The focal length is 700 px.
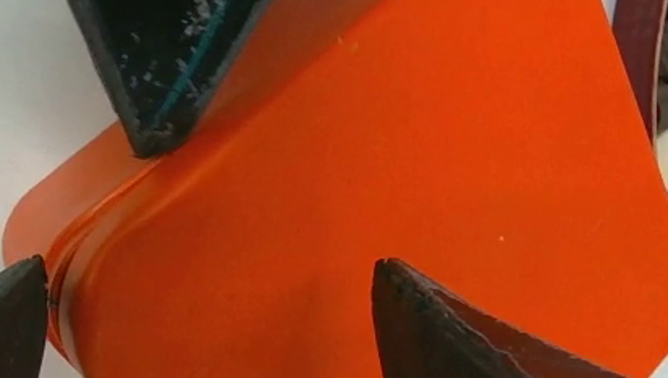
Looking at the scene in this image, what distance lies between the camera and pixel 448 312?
0.11 m

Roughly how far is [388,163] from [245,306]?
0.168 ft

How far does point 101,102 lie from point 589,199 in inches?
6.01

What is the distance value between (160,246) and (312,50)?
59 millimetres

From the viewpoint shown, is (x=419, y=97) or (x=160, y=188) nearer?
(x=160, y=188)

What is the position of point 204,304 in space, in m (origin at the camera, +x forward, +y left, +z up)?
(0.158, 0.030, -0.027)

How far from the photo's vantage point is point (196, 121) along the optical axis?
0.498 ft

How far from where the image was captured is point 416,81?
178 mm

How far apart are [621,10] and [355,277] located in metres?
0.21

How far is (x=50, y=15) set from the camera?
0.627 ft

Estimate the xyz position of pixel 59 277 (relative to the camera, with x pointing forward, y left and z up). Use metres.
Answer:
(0.148, 0.061, -0.020)

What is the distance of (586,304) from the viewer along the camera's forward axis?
0.793ft

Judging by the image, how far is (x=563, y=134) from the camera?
0.22m

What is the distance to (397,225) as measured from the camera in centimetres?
18.6

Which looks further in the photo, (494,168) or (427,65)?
(494,168)

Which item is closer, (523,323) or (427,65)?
(427,65)

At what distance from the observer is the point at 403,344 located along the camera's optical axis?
12.7cm
